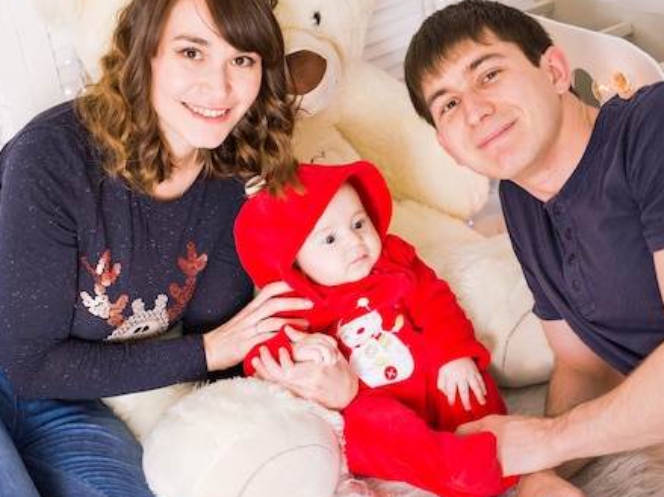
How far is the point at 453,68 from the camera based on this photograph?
1.46 metres

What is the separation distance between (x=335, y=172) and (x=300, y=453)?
471 mm

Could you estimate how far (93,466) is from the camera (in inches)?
66.1

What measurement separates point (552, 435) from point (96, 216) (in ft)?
2.60

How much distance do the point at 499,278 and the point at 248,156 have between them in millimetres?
526

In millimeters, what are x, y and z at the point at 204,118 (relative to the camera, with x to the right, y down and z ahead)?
(-200, -204, 1576)

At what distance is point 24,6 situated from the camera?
204 cm

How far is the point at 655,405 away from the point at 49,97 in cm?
143

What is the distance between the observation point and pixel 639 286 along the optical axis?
135 cm

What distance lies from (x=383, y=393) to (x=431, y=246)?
0.53m

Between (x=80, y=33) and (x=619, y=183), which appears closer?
(x=619, y=183)

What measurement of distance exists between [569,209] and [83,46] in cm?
97

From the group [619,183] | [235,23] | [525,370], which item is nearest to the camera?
[619,183]

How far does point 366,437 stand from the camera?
165 cm

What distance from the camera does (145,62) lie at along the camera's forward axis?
155cm

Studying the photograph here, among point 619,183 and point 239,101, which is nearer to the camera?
point 619,183

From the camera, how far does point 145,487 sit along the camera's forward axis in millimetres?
1681

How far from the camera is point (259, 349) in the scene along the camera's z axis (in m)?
1.70

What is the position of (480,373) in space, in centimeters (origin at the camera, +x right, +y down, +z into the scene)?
(25, 22, 171)

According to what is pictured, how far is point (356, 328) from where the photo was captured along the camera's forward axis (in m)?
1.72

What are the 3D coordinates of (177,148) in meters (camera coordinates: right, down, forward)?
(-0.26, -0.17, 1.67)

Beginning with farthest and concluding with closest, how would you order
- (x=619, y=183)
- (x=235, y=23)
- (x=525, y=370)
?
(x=525, y=370)
(x=235, y=23)
(x=619, y=183)
